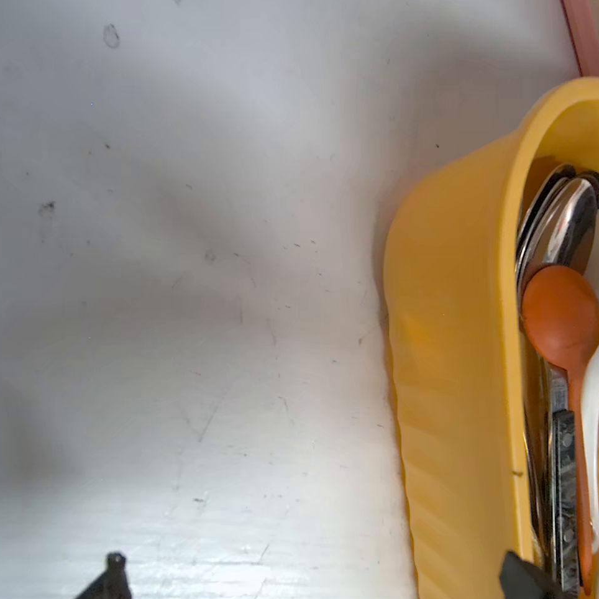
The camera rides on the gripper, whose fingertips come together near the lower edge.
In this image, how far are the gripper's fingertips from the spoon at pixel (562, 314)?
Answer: 6.3 inches
